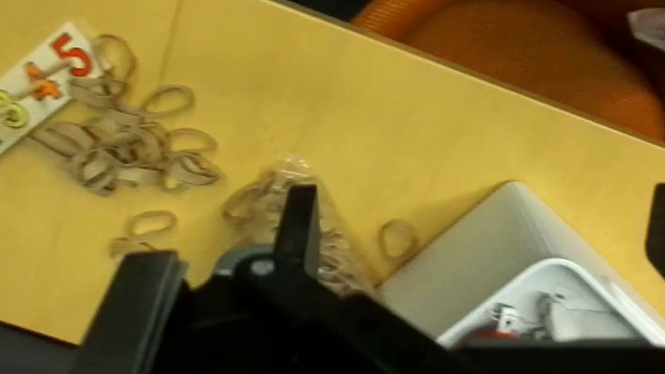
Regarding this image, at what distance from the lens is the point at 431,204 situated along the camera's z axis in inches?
24.06

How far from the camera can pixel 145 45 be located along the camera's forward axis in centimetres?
56.9

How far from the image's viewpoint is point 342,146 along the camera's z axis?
594 mm

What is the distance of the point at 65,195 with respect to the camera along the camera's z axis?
2.126 feet

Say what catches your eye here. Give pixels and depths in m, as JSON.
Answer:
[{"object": "bag", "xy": [263, 201], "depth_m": 0.584}, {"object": "white bin", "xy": [470, 250], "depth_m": 0.534}]

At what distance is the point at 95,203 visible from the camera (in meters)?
0.65

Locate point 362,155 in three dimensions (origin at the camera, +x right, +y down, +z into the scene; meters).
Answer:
(0.030, -0.031, 0.597)

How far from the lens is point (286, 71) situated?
0.57m

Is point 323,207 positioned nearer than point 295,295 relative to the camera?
No

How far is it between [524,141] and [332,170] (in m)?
0.19

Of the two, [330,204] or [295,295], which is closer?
[295,295]

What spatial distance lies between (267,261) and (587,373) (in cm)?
5.9

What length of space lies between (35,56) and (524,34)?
0.58 meters

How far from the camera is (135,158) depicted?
622 millimetres

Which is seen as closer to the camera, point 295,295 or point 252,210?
point 295,295

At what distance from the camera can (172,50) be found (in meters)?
0.57

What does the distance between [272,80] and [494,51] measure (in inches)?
14.68

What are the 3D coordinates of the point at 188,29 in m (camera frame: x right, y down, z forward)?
(-0.131, -0.144, 0.559)
